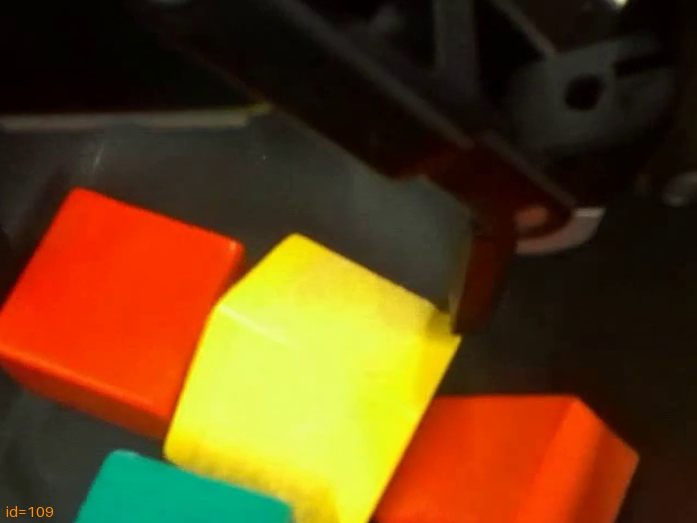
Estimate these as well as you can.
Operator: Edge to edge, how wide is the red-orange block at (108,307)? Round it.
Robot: 4 centimetres
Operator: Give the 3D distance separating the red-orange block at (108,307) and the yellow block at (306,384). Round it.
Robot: 4 centimetres
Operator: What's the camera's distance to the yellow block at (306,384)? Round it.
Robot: 15 centimetres
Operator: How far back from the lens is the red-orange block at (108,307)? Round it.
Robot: 15 centimetres
